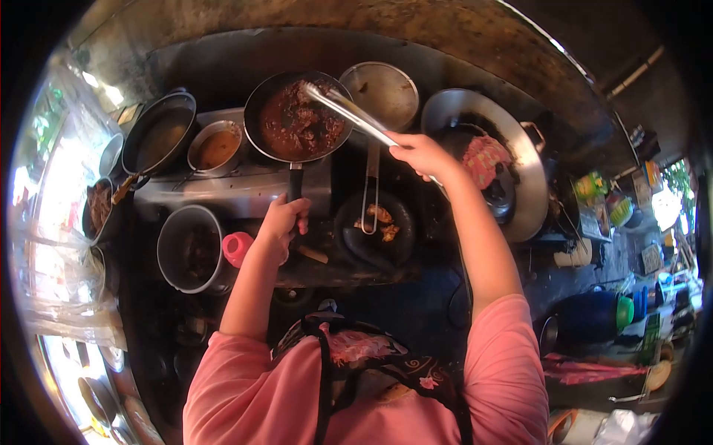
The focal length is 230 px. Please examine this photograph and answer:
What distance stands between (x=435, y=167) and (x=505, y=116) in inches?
27.89

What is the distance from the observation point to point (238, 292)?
1.037 ft

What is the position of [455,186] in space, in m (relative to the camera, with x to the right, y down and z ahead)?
(0.134, -0.060, 0.310)

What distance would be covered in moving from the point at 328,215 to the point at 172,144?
1.830 ft

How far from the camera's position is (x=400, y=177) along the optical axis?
2.549ft

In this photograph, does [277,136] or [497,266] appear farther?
[277,136]

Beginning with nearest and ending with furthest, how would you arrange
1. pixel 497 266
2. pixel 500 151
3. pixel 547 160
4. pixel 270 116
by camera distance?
1. pixel 497 266
2. pixel 270 116
3. pixel 500 151
4. pixel 547 160

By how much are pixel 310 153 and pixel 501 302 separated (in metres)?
0.46

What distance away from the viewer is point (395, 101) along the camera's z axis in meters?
0.61

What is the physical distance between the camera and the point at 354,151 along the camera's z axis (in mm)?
633

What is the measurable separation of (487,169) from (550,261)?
6.010 feet

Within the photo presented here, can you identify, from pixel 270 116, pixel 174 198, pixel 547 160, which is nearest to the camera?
pixel 270 116

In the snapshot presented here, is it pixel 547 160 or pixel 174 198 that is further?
pixel 547 160

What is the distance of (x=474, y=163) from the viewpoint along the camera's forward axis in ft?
2.02

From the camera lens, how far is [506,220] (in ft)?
2.33

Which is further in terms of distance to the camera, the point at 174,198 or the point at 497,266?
the point at 174,198

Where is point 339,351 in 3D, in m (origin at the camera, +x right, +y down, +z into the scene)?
(-0.034, 0.176, 0.288)

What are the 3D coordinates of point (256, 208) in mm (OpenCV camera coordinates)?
(-288, -50, 569)

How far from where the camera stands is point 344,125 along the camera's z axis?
0.50 metres

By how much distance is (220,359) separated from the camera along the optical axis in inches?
8.74

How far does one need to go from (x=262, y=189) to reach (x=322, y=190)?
166 mm

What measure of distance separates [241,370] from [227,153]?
52.6 centimetres

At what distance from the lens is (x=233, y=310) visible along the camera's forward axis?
0.31m
